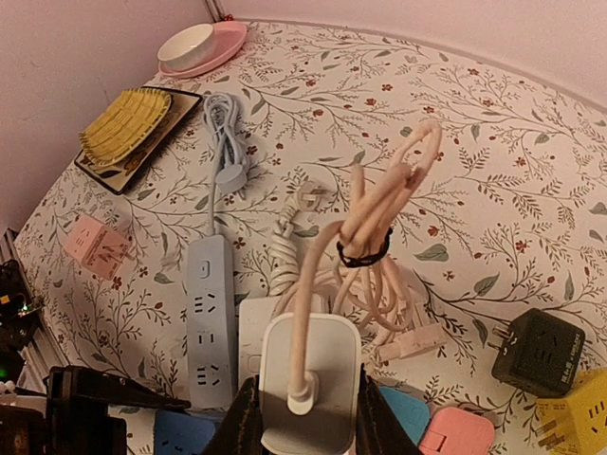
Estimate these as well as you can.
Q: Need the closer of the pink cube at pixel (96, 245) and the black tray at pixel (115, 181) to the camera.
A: the pink cube
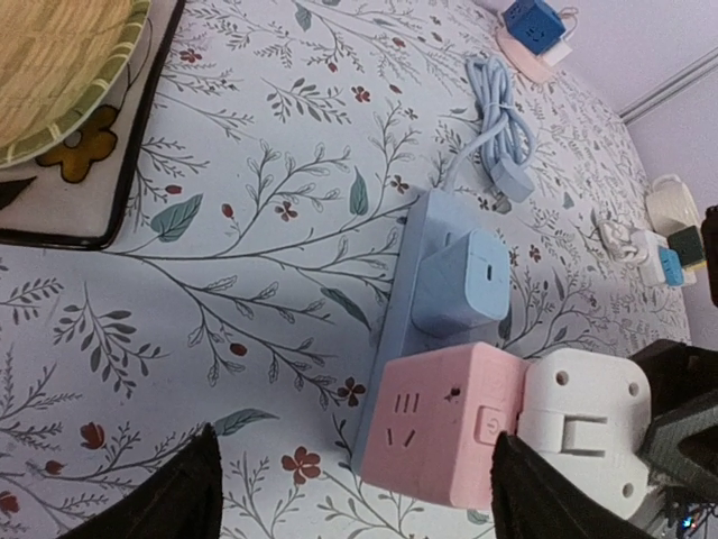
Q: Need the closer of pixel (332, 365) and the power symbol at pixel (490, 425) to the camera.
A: the power symbol at pixel (490, 425)
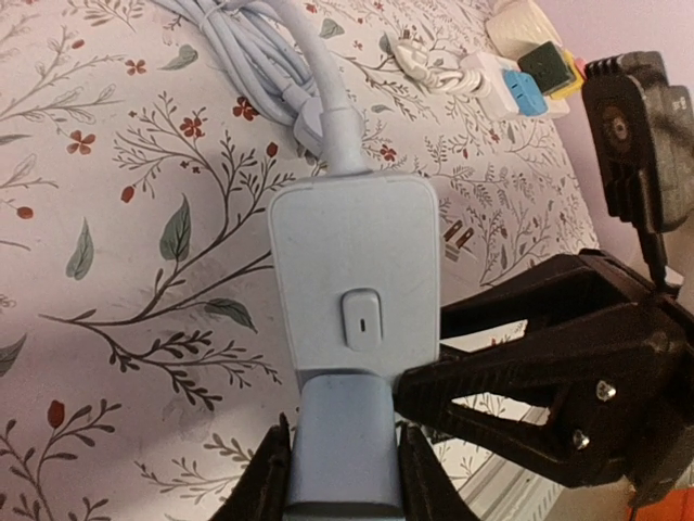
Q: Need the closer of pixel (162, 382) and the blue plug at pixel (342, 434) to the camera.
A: the blue plug at pixel (342, 434)
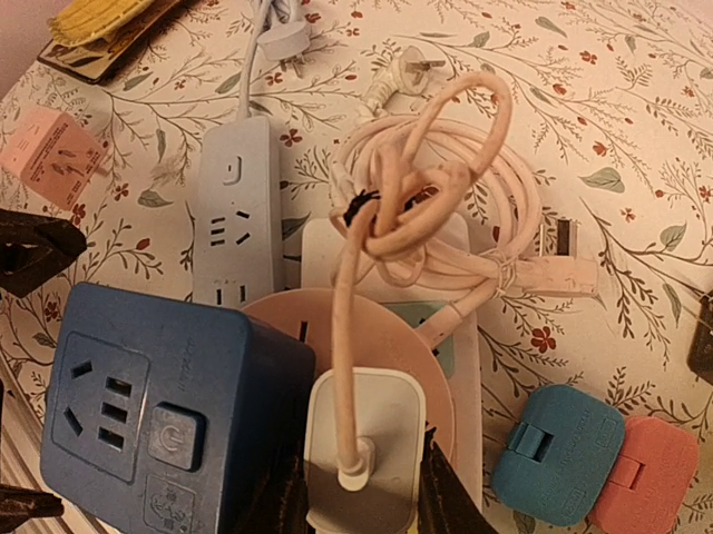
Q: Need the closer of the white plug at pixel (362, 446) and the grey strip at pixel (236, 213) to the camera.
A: the white plug
